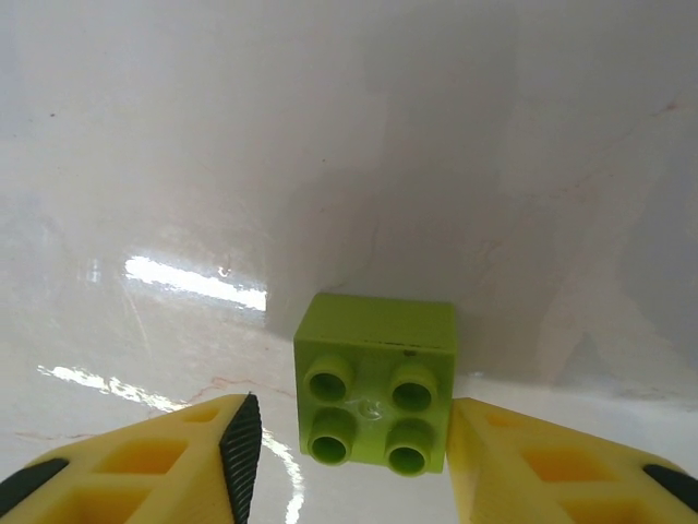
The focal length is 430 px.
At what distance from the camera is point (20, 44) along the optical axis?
8.9cm

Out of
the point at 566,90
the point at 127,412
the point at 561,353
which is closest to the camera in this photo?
the point at 566,90

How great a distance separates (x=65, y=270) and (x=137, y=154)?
4.1cm

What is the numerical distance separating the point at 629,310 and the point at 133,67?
11.4cm

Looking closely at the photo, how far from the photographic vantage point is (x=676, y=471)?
6.2 centimetres

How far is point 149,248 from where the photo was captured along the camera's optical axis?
0.340 ft

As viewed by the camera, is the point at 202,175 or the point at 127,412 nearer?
the point at 202,175

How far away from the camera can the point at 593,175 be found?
0.080 meters

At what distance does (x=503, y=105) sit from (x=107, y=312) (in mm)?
108

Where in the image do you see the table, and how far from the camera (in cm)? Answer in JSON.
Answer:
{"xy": [327, 132], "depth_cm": 8.5}

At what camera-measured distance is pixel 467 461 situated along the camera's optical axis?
3.20 inches

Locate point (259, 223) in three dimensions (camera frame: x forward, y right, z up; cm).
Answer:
(9.6, -2.0, 0.9)

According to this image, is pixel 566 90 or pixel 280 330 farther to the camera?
pixel 280 330

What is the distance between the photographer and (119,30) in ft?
0.277

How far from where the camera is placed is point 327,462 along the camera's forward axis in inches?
3.61

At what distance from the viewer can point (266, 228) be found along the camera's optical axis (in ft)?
0.315

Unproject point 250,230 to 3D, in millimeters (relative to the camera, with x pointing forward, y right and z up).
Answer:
(97, -22, 7)

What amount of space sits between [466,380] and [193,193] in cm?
7.7
